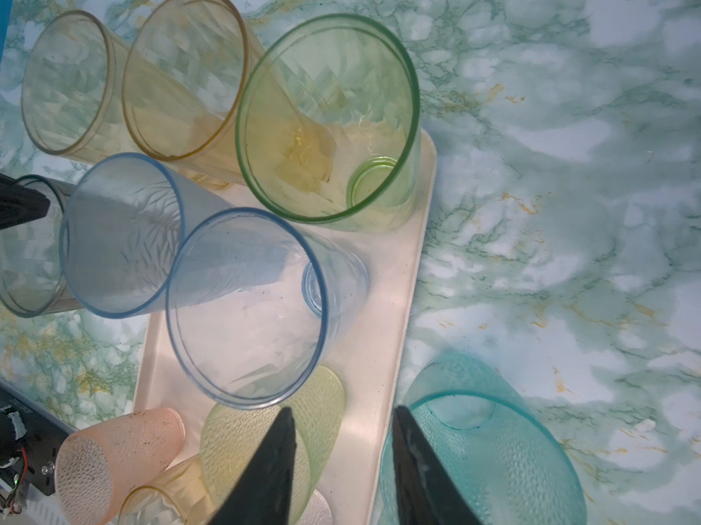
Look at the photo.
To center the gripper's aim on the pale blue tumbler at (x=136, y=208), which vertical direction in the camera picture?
up
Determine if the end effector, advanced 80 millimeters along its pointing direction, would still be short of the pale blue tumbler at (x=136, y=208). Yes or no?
yes
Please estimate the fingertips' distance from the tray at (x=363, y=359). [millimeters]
roughly 164 millimeters
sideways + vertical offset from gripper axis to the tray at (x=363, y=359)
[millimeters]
right 24 millimeters, down 100 millimeters
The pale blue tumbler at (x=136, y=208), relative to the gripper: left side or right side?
left
